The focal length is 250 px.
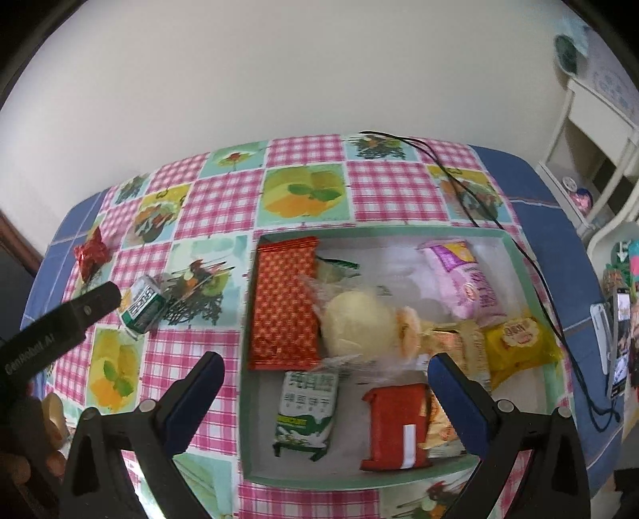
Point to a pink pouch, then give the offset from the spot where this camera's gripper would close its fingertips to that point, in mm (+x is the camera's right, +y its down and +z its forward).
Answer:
[467, 279], offset (126, -38, 62)

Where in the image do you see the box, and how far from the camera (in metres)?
(515, 255), 0.219 metres

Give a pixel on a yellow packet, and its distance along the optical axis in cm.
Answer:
[519, 347], 15.0 cm

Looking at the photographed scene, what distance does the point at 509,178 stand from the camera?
0.325m

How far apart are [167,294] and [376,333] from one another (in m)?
0.237

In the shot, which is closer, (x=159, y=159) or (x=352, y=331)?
(x=352, y=331)

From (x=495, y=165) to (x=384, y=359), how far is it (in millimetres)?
419

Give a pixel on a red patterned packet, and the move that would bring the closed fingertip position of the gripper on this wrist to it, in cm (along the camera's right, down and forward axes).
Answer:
[284,303], offset (-3.4, -1.8, 7.1)

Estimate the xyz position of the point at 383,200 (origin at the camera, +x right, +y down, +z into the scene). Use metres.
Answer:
(0.075, -0.101, 0.291)

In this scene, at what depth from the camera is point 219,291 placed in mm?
248

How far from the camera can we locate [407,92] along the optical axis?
1.022 ft

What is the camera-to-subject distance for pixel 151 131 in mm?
326

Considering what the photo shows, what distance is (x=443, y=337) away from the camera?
15.4 cm

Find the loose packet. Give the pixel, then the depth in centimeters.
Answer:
(143, 305), 21.4 centimeters

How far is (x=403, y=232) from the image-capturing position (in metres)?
0.244

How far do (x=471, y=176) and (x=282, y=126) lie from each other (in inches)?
12.99

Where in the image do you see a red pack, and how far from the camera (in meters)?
(395, 427), 0.153 meters

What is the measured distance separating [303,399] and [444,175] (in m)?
0.348

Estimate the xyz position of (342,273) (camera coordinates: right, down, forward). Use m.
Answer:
(0.017, -0.008, 0.227)

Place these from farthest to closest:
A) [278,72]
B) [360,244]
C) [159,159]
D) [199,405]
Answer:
1. [159,159]
2. [278,72]
3. [360,244]
4. [199,405]

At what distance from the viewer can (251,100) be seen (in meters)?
0.320

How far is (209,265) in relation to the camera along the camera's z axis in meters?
0.265

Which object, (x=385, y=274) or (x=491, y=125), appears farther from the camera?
(x=491, y=125)
